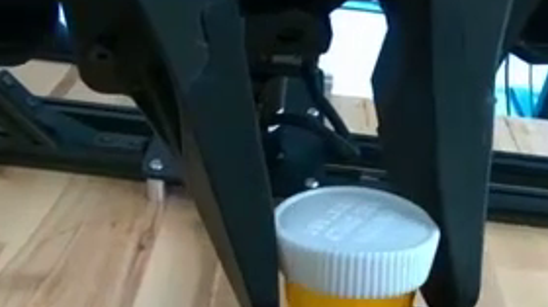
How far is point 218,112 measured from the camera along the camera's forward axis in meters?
0.100

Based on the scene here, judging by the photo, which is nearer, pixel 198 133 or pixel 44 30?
pixel 198 133

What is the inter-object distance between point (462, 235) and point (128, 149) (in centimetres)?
37.0

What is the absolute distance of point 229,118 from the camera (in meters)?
0.100

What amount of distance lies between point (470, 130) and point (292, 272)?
40 mm

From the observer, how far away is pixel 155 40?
10.2cm

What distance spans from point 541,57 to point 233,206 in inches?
3.49

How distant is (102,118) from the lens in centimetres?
49.6

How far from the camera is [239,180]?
0.098 m

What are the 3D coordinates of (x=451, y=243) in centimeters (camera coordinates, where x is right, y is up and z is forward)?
(3.0, -1.5, 10.7)

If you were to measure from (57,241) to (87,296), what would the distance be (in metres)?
0.054

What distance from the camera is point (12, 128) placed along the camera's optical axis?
17.62 inches

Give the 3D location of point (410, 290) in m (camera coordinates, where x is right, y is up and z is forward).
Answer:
(0.020, -0.020, 0.091)

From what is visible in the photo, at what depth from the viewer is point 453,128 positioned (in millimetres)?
107

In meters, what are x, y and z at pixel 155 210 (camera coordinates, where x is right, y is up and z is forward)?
(-0.080, -0.039, 0.431)

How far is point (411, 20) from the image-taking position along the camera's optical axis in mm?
117

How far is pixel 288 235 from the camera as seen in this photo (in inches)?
3.69

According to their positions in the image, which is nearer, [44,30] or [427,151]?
[427,151]

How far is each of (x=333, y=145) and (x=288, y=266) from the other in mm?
384

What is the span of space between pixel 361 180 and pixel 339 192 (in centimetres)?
35.0
